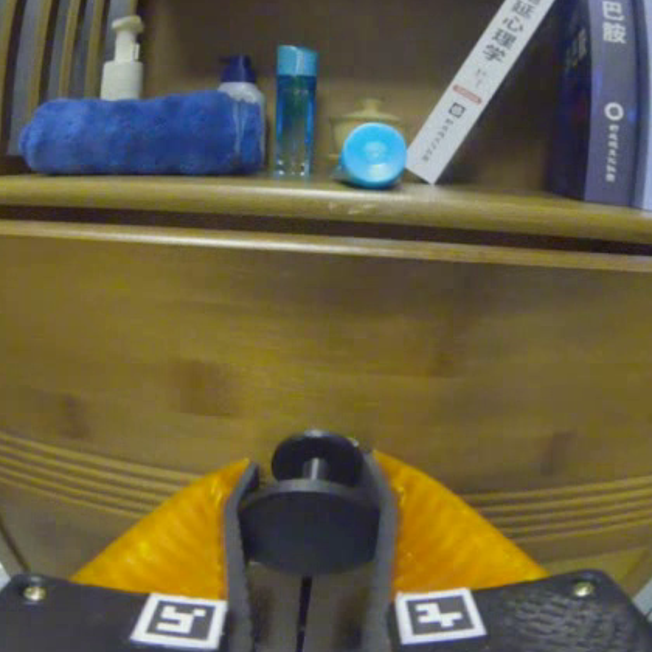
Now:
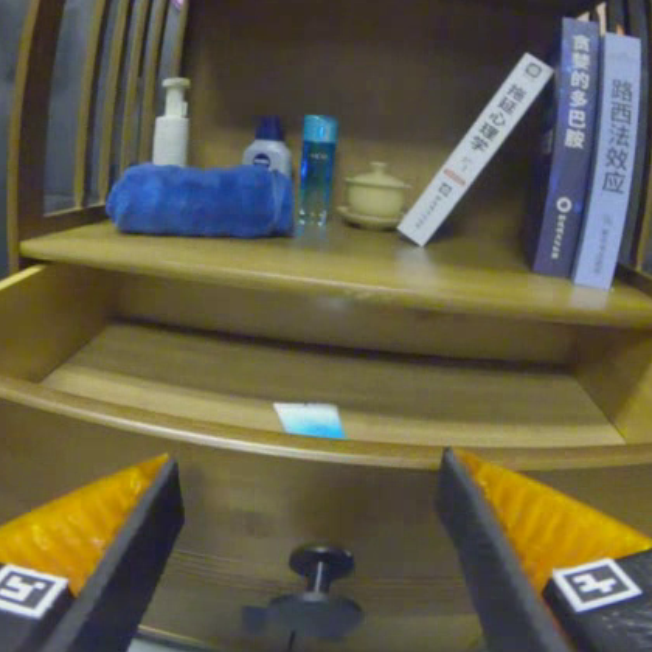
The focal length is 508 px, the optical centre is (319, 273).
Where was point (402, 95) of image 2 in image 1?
[392, 30]
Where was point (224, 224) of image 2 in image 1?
[168, 156]
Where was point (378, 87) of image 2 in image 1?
[362, 22]
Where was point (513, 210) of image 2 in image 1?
[534, 159]
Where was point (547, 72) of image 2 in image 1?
out of view
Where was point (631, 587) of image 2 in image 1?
on the gripper
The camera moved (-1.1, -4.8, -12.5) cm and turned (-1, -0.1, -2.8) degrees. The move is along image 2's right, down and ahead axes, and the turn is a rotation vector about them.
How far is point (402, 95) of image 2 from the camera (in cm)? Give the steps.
Match in image 1: (392, 30)
Lens distortion: too large to triangulate
Depth by eye ≈ 62.2 cm
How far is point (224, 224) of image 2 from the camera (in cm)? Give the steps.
Match in image 1: (168, 156)
Lens distortion: too large to triangulate
Depth by eye ≈ 44.3 cm
